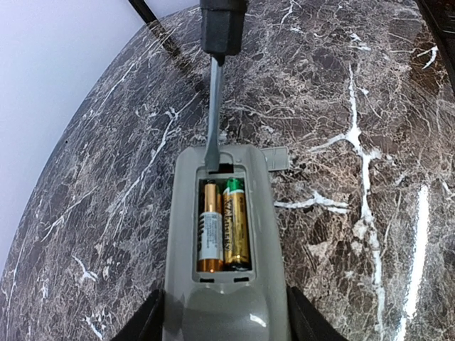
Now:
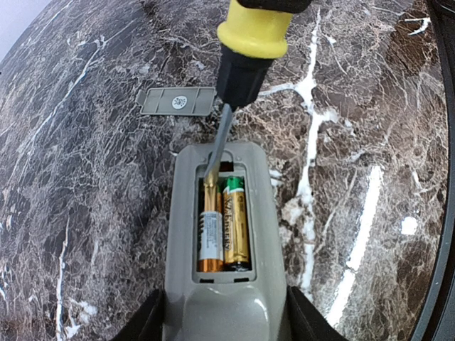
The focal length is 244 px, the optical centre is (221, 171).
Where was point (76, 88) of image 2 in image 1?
[160, 155]
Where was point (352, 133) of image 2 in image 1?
[393, 164]
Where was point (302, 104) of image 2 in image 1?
[353, 149]
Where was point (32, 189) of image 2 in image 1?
[131, 242]
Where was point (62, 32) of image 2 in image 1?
[127, 104]
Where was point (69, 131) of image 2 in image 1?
[162, 191]
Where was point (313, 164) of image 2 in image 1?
[369, 193]
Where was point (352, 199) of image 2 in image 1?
[401, 212]
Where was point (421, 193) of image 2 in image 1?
[451, 197]
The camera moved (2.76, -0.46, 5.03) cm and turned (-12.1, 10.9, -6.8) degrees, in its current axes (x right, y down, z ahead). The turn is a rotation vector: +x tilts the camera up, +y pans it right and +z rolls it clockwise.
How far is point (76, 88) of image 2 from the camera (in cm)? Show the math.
Match in image 1: (160, 155)
Lens distortion: too large to triangulate
Depth by eye ≈ 20.9 cm
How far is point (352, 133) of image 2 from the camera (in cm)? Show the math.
Match in image 1: (393, 164)
Lens distortion: too large to triangulate
Depth by eye ≈ 13.5 cm
